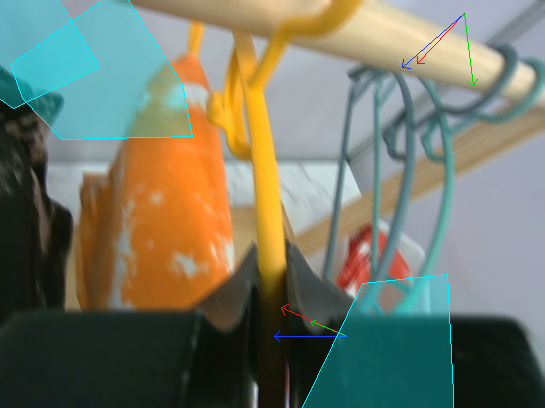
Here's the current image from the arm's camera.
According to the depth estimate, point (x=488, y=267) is 79.3 cm from the camera.
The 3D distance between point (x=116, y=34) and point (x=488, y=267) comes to 88.9 cm.
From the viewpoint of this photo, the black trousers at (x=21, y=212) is 20.6 cm away.
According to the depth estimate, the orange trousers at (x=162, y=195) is 18.6 cm from the camera.
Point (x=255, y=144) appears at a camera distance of 12.7 cm.
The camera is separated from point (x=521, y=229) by 73.3 cm.
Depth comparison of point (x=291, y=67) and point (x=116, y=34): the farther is point (x=291, y=67).
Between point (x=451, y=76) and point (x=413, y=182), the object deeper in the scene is point (x=413, y=182).
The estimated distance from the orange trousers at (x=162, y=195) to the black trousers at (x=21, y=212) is 9.8 cm.
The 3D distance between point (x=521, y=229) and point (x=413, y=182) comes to 44.9 cm.
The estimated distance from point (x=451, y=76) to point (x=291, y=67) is 47.1 cm.
